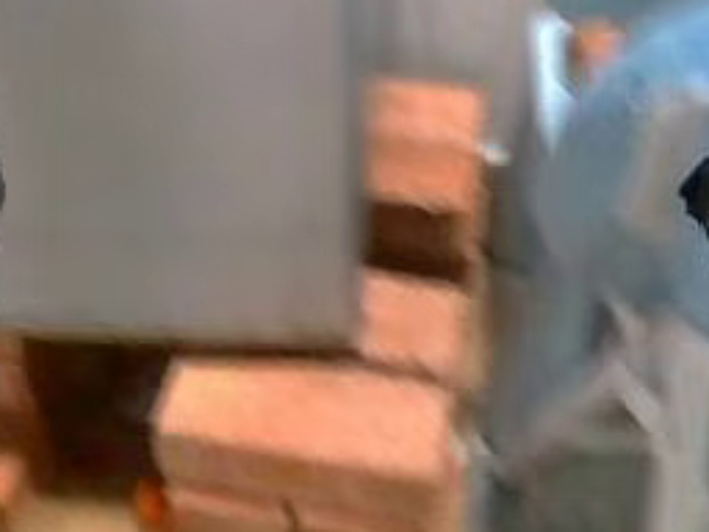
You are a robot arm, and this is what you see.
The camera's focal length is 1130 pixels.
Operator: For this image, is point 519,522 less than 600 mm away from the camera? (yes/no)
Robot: No
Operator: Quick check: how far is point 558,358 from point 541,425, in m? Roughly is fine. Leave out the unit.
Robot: 0.12
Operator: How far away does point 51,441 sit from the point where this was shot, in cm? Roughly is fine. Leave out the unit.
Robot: 101
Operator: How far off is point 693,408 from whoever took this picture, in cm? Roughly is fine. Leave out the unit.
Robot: 47
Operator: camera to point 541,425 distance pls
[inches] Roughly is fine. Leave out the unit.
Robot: 33
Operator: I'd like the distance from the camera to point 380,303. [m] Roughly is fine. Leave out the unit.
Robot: 0.91
